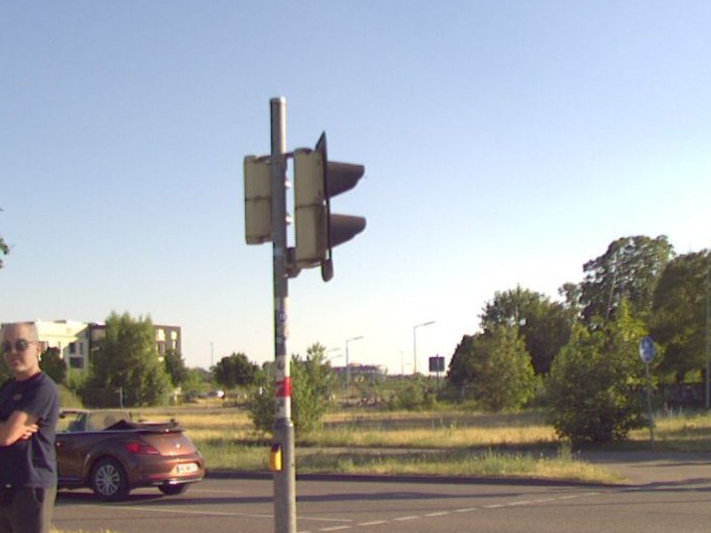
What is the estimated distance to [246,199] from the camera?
7414 millimetres

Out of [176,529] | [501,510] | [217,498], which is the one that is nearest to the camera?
[176,529]

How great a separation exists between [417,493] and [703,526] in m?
5.23

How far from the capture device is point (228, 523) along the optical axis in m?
10.2

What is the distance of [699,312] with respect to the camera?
77580mm

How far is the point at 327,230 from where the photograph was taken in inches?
278

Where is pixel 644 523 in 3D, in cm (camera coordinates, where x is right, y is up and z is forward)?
(303, -261, 1035)

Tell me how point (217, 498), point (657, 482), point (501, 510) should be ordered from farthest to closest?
point (657, 482), point (217, 498), point (501, 510)

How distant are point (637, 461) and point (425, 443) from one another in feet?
23.7

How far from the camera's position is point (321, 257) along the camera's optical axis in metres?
7.36

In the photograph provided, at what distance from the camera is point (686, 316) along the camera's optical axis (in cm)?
7898

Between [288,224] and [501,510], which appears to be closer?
[288,224]

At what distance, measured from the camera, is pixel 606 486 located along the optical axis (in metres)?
15.7

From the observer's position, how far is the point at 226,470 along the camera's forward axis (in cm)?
1408

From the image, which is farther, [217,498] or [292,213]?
[217,498]

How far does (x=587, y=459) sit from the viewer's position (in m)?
20.0

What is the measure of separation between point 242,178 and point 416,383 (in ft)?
195

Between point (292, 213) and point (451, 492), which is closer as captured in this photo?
point (292, 213)

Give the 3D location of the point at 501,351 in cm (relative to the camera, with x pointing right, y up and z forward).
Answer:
(884, -502, 6076)

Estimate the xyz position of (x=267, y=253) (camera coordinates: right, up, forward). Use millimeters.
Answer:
(-636, 89, 7308)

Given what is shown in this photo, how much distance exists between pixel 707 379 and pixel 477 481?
68027 mm

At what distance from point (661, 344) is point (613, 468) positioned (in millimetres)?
8548

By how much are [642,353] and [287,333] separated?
18.0 meters
